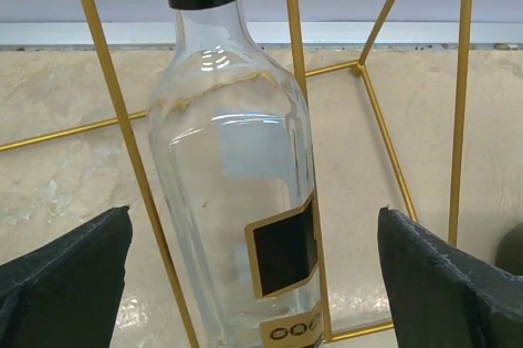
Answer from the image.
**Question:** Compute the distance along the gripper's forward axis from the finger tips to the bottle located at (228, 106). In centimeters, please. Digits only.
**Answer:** 5.5

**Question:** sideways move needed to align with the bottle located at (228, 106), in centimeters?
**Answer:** left 1.2

